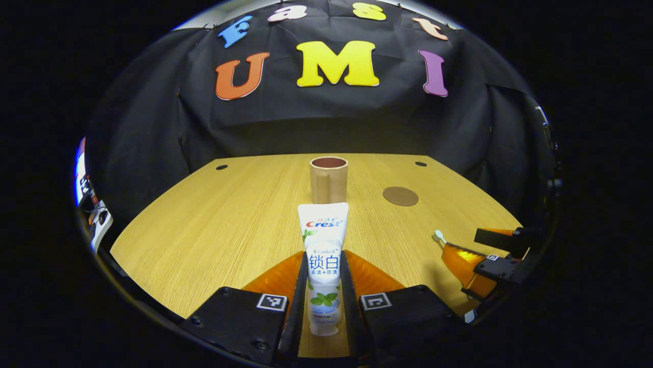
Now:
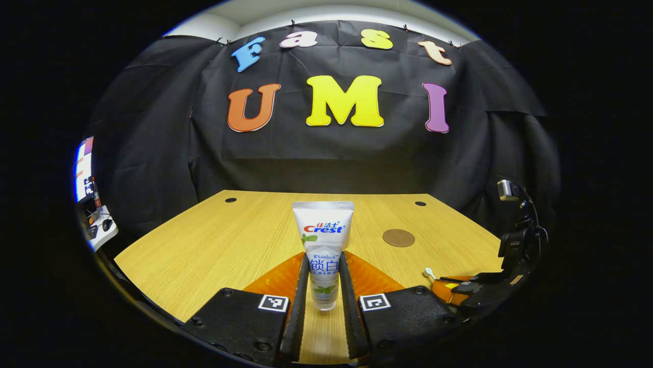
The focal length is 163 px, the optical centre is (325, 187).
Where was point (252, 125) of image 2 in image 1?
[241, 92]
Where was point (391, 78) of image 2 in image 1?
[385, 45]
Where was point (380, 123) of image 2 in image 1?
[376, 83]
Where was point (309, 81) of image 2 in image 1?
[299, 46]
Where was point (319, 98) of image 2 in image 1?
[310, 61]
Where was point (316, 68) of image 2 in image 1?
[306, 35]
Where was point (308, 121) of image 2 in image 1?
[299, 83]
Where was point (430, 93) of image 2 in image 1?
[427, 59]
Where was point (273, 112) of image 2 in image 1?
[262, 78]
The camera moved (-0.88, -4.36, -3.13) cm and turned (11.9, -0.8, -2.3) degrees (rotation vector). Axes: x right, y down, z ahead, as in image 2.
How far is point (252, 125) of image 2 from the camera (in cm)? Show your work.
Same point in image 1: (241, 92)
Lens distortion: too large to triangulate
Estimated depth ~ 67.0 cm
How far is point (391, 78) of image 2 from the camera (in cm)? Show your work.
Same point in image 1: (385, 45)
Lens distortion: too large to triangulate
Estimated depth ~ 55.9 cm
